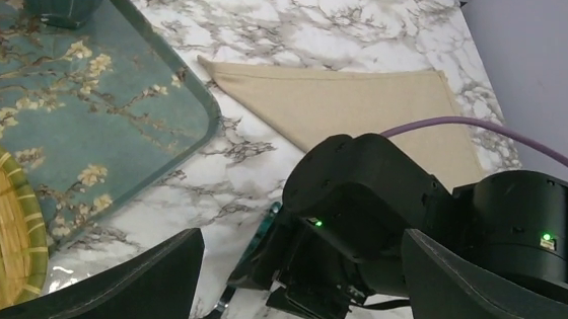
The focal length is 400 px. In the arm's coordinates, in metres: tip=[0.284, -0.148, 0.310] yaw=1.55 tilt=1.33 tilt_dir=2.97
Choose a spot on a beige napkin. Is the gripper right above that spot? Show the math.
Beige napkin: pixel (309, 104)
Going straight down, the gripper lands at: (158, 312)
Error right in the image ≈ 0.160 m
Error up in the image ≈ 0.288 m
Image right, in the arm's axes = (cos(yaw), sin(yaw)) = (cos(1.55), sin(1.55)) = (0.021, 1.000)
Image up, in the arm's axes = (-sin(yaw), cos(yaw)) = (-1.000, 0.021)
Move = error right * image right + error up * image up = 0.160 * (0.021, 1.000) + 0.288 * (-1.000, 0.021) = (-0.285, 0.166) m
New position = tip + move = (0.284, -0.148) + (-0.285, 0.166) = (-0.001, 0.018) m
Distance to move = sqrt((-0.285)^2 + 0.166^2) = 0.330 m
Lined up (within 0.02 m)? 0.330 >= 0.02, so no
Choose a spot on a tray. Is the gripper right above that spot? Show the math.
Tray: pixel (99, 107)
Going straight down, the gripper lands at: (158, 312)
Error right in the image ≈ -0.089 m
Error up in the image ≈ 0.197 m
Image right, in the arm's axes = (cos(yaw), sin(yaw)) = (cos(1.55), sin(1.55)) = (0.021, 1.000)
Image up, in the arm's axes = (-sin(yaw), cos(yaw)) = (-1.000, 0.021)
Move = error right * image right + error up * image up = -0.089 * (0.021, 1.000) + 0.197 * (-1.000, 0.021) = (-0.199, -0.085) m
New position = tip + move = (0.284, -0.148) + (-0.199, -0.085) = (0.085, -0.233) m
Distance to move = sqrt((-0.199)^2 + (-0.085)^2) = 0.216 m
Lined up (within 0.02 m)? 0.216 >= 0.02, so no
